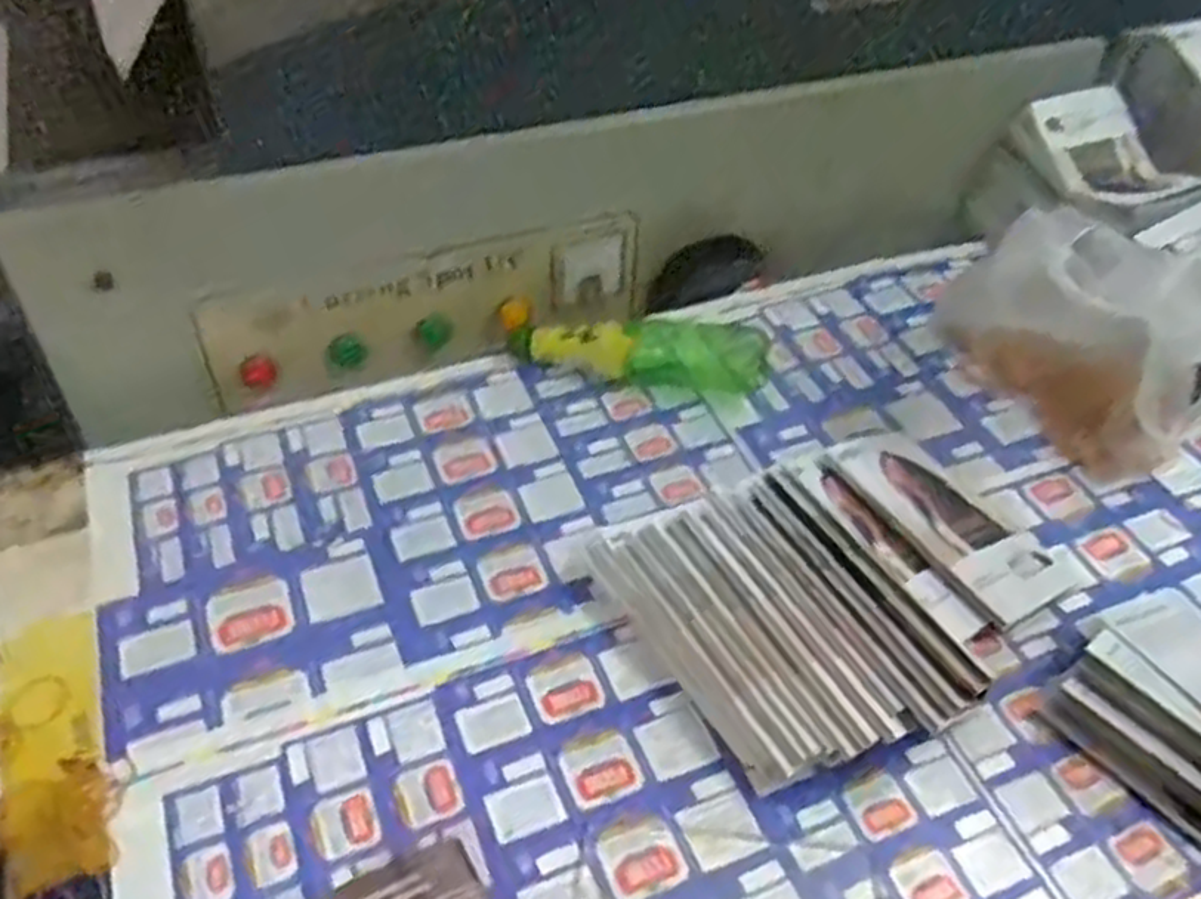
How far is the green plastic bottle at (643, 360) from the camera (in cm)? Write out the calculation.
Edge pixels: (517, 342), (767, 358)
Real size ≈ 21.1 cm
Size in the image = √((767 - 517)² + (358 - 342)²) = 251 px
Focal length ≈ 980 px
Distance from the camera = focal length · real size / size in the image = 980 · 21.1 / 251 = 82.4 cm
